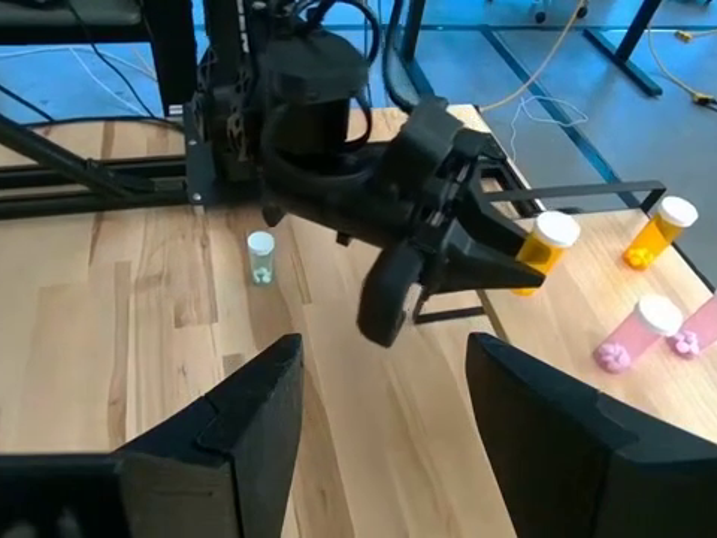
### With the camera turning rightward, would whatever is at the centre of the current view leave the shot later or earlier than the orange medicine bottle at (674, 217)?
earlier

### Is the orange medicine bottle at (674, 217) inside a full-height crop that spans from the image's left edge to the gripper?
no

